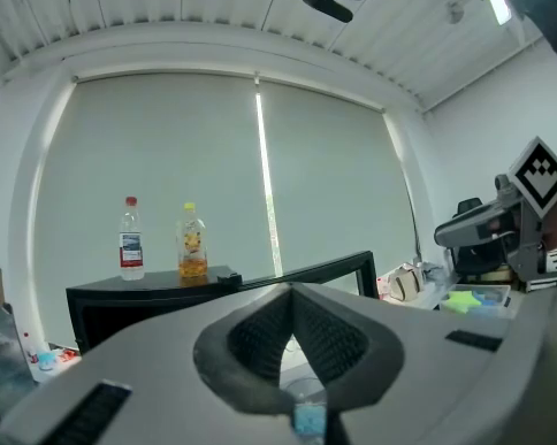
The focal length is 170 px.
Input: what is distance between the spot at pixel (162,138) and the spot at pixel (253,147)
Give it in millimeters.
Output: 650 mm.
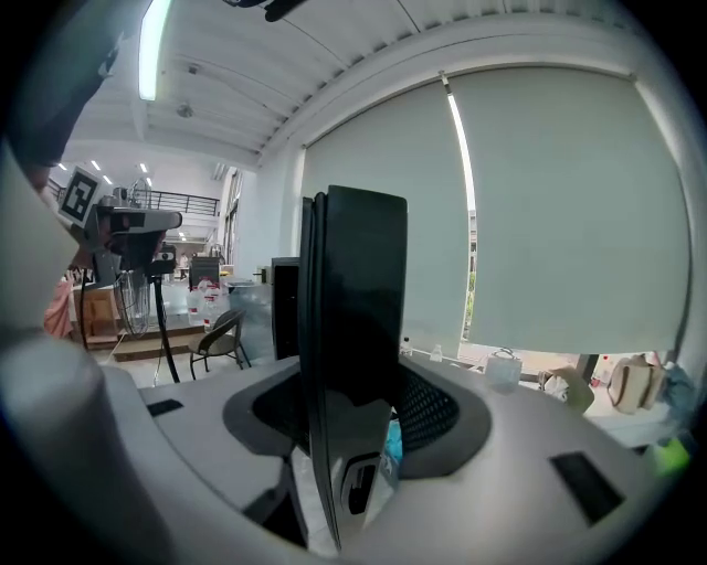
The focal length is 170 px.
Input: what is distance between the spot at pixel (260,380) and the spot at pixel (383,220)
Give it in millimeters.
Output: 101 mm.
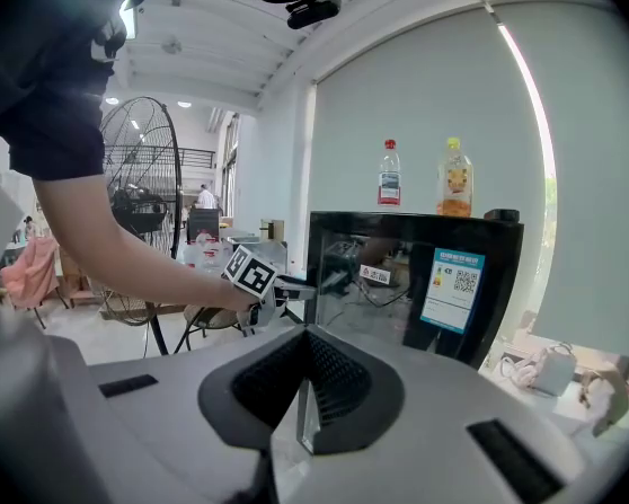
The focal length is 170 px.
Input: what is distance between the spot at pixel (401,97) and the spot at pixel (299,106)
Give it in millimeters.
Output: 1041 mm.
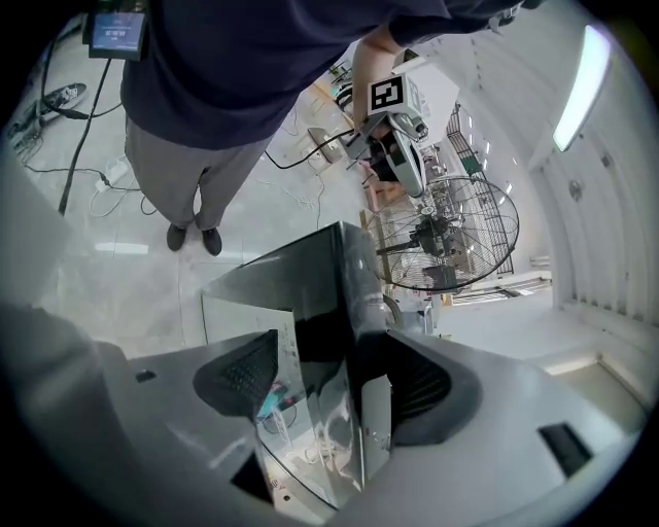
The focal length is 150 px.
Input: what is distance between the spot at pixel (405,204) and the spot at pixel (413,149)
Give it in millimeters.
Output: 2462 mm.
